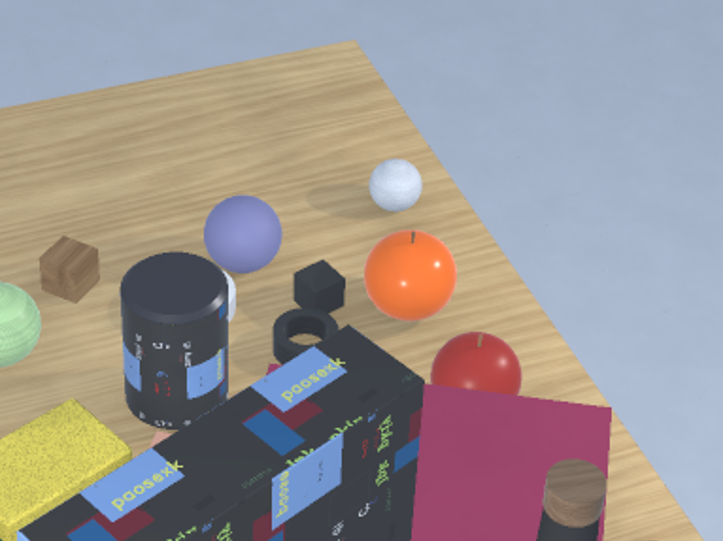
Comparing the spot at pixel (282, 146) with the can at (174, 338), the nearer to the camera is the can at (174, 338).
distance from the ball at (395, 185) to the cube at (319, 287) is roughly 0.13 m
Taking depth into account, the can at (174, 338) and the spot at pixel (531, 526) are 0.28 m apart.
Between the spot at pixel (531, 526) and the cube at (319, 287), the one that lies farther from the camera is the cube at (319, 287).
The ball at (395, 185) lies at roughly 1.57 m from the camera.
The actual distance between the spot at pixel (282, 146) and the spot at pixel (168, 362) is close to 0.35 m.
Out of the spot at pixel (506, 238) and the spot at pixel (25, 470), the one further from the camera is the spot at pixel (506, 238).
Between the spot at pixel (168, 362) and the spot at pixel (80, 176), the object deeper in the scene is the spot at pixel (80, 176).
